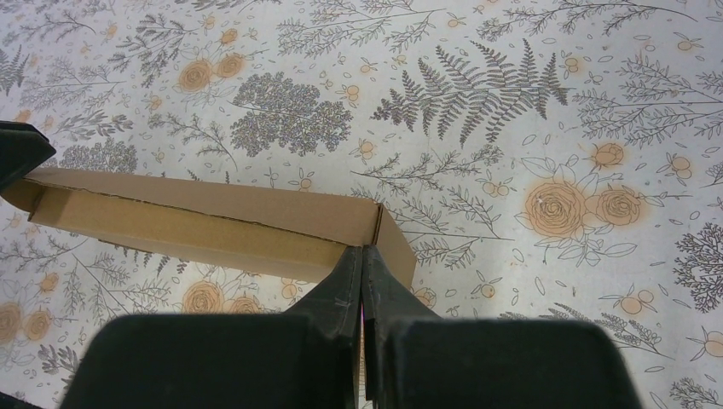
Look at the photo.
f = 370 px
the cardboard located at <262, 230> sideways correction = 5 centimeters left
